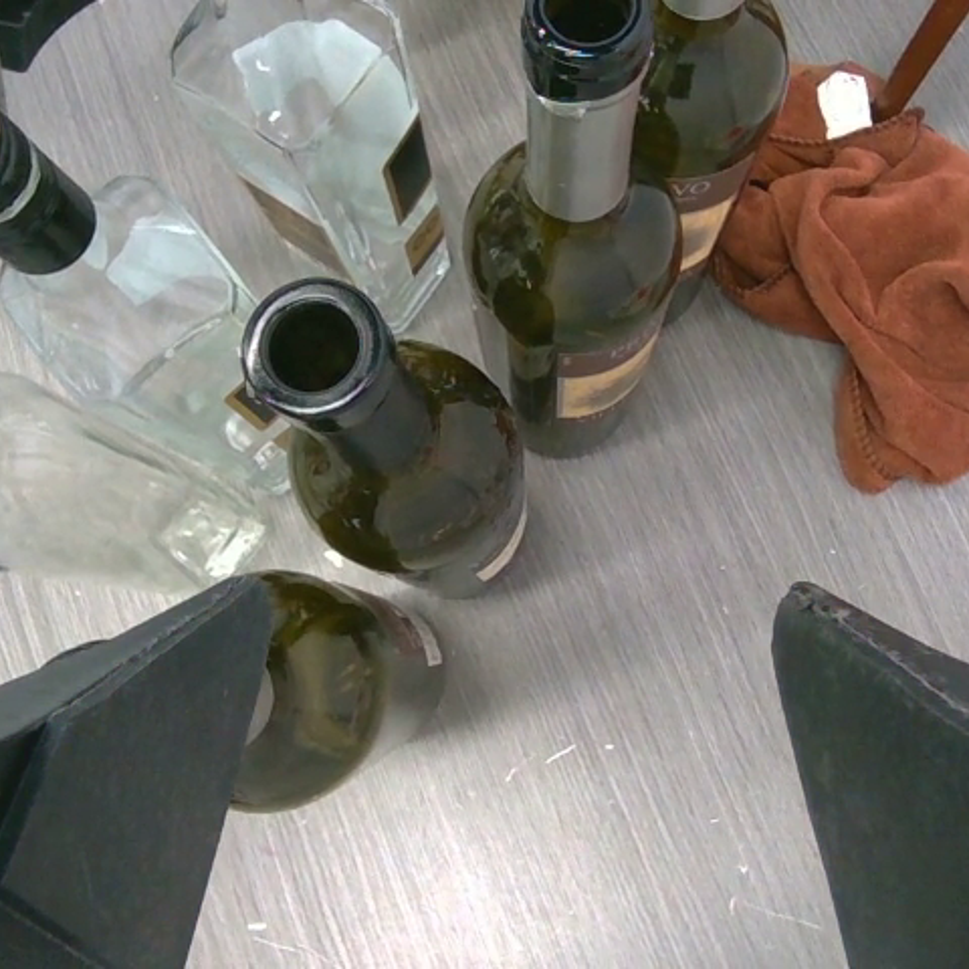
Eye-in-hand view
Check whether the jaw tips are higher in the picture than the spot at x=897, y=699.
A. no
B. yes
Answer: B
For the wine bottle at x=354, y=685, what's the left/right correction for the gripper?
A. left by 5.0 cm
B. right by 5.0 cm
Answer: A
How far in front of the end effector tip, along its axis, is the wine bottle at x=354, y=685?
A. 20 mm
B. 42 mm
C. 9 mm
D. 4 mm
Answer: B
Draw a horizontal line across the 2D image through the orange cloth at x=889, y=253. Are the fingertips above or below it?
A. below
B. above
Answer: A
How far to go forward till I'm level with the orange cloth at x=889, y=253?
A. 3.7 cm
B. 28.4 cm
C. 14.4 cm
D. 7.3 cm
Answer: B
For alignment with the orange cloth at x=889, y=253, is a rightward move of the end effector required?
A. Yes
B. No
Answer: A
